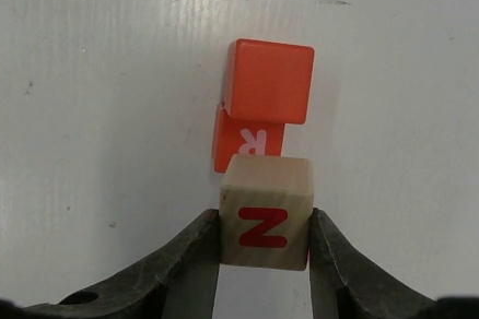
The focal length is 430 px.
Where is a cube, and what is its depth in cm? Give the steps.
Location: (269, 73)
Edges: (228, 77), (309, 87)
Span in pixels = √((309 - 228)² + (87 - 77)²) = 82 px
Physical span ≈ 3.1 cm
Depth = focal length × physical span / span in pixels = 430 × 3.1 / 82 = 16.3 cm
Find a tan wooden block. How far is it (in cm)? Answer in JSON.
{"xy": [267, 191], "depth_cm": 13.4}
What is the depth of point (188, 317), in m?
0.097
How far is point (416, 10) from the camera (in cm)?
22.4
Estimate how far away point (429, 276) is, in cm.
26.8
